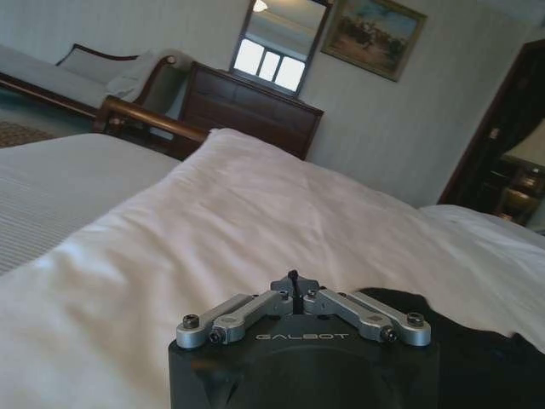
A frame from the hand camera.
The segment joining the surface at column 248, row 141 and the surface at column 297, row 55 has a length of 2.20m.
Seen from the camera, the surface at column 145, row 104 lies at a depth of 2.61m.
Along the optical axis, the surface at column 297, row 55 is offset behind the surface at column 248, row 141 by 1.84m.
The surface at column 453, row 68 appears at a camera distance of 3.18m.
